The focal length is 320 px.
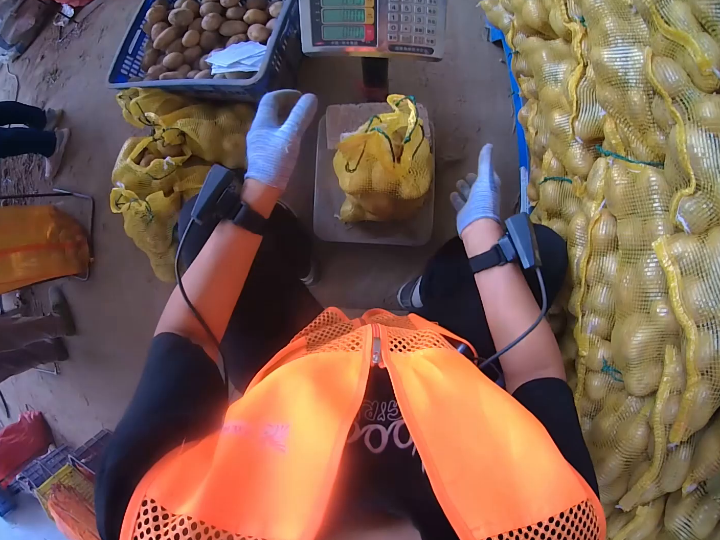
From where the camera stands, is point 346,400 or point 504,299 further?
point 504,299

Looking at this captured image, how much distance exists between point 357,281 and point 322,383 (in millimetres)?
698

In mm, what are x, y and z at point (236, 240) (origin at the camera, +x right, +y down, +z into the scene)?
(-140, -34, 340)

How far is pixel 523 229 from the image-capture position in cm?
35.2

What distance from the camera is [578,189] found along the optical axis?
0.468 metres

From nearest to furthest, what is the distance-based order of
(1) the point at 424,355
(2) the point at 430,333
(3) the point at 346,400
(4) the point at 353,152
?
(3) the point at 346,400 < (1) the point at 424,355 < (2) the point at 430,333 < (4) the point at 353,152

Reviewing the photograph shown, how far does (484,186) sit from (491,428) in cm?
30.3

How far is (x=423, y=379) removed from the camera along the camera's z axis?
263 mm

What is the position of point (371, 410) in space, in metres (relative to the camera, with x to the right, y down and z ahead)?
(0.012, 0.125, 0.263)

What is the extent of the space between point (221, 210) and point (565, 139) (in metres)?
0.569

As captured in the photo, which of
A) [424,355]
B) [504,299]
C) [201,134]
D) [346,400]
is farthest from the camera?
[201,134]

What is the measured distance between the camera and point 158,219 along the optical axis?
0.665 meters

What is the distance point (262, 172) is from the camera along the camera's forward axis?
33.3 cm

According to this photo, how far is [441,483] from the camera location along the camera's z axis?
185 millimetres

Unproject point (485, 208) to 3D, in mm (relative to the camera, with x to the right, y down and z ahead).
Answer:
(168, -82, 393)

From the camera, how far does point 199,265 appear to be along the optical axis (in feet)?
1.092

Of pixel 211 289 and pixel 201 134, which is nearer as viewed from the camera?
pixel 211 289

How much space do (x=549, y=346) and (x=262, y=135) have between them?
45.1 centimetres

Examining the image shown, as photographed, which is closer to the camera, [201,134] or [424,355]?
[424,355]

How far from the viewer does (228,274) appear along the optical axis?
348 millimetres

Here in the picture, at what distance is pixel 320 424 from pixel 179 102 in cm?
84.0

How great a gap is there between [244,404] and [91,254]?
46.61 inches

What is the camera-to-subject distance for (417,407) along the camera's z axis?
0.781ft
